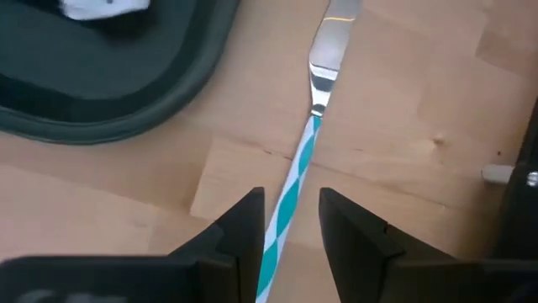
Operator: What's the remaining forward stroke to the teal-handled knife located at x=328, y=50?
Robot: Around 0.055 m.
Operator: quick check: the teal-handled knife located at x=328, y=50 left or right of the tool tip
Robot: Right.
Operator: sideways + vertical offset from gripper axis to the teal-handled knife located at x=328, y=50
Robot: Right by 0.020 m and up by 0.055 m.
